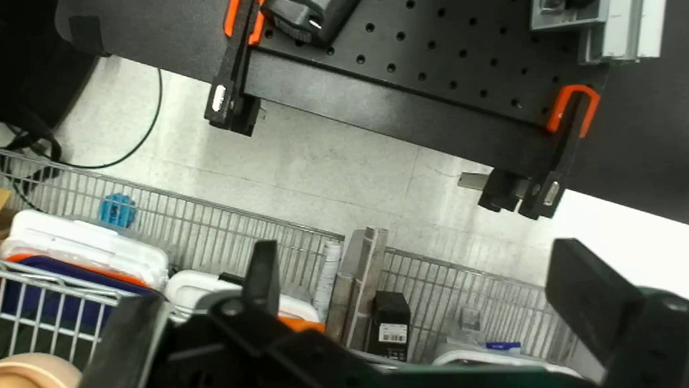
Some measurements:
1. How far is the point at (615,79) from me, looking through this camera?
39.9 centimetres
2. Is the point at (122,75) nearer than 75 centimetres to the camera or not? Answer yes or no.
no
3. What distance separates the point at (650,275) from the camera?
117.6 centimetres
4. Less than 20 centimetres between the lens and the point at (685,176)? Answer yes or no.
no
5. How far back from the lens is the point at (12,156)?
111.7 centimetres
